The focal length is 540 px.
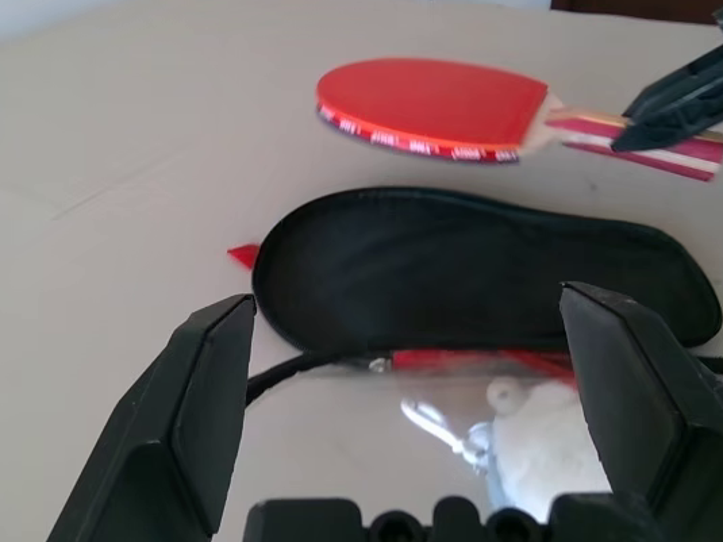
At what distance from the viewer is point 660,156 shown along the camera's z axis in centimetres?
31.3

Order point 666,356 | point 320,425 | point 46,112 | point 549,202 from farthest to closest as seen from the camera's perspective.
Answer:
point 46,112, point 549,202, point 320,425, point 666,356

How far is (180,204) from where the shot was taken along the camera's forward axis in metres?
0.446

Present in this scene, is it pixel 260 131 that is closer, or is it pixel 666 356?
pixel 666 356

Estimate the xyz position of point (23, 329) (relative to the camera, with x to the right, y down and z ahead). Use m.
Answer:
(-0.215, 0.037, 0.339)

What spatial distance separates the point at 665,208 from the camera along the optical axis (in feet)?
1.348

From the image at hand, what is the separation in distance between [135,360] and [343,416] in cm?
13.2

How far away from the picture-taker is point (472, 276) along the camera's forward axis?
346 mm

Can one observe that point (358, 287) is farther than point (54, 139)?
No

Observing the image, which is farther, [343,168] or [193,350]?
[343,168]

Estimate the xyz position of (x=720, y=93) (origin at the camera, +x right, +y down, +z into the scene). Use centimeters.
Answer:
(18.9, -9.3, 27.9)

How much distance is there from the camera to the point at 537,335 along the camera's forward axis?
30.3 centimetres

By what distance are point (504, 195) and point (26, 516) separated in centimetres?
37.8

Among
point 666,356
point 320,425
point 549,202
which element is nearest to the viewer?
point 666,356

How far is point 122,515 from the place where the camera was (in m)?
0.070

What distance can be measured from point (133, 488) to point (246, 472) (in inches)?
7.76

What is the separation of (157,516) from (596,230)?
1.172ft

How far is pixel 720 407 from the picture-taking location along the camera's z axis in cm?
7.4

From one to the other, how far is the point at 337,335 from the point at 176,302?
0.383 feet

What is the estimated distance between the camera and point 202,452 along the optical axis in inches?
3.38

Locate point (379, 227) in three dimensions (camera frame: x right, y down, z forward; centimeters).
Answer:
(1.3, -3.1, 39.2)

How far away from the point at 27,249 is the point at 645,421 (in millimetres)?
441

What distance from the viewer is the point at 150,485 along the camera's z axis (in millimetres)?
76
